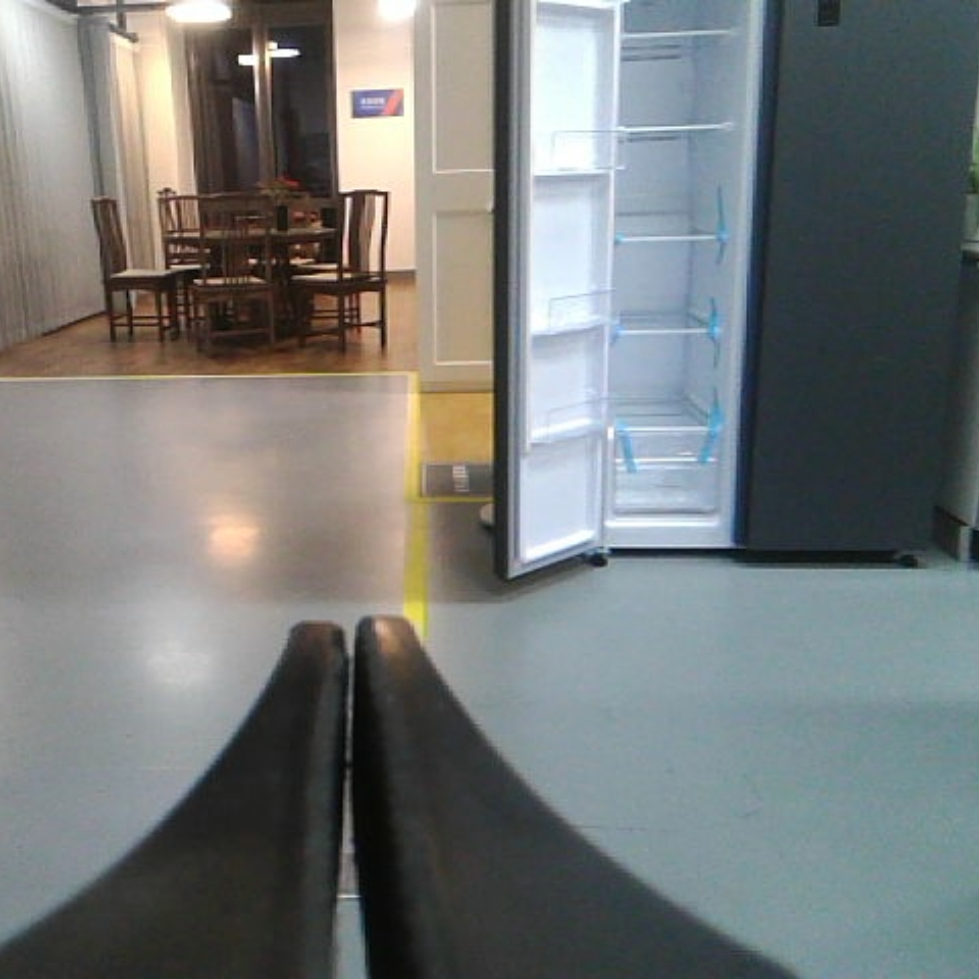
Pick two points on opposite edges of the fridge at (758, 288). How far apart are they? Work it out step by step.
True size ≈ 113.9 cm
Opposite edges: (497, 287), (956, 289)
Size in the image = sqrt((956 - 497)^2 + (289 - 287)^2) = 459 px
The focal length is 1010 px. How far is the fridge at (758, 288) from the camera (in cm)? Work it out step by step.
Distance = focal length * true size / size in the image = 1010 * 113.9 / 459 = 250.6 cm
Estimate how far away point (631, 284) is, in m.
3.044
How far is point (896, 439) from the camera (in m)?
2.572
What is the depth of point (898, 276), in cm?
247.1
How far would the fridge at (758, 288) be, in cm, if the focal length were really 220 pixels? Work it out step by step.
Distance = focal length * true size / size in the image = 220 * 113.9 / 459 = 54.6 cm
